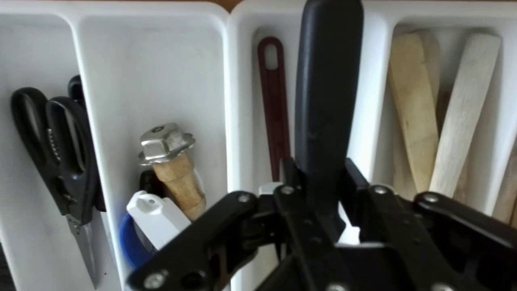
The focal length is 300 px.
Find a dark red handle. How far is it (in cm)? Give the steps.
Position in the image: (276, 105)
Edge pixels: (264, 109), (287, 107)
Apparent span = sqrt((287 - 264)**2 + (109 - 107)**2) = 23 px
Physical span ~ 1.8 cm
Depth = focal length * physical span / apparent span = 300 * 1.8 / 23 = 23.5 cm
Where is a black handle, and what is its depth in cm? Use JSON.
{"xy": [329, 89], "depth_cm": 13.6}
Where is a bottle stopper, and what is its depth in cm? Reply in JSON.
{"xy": [174, 165], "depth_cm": 21.8}
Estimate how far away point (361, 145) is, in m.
0.21
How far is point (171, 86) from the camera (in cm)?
23.3
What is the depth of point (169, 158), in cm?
21.1
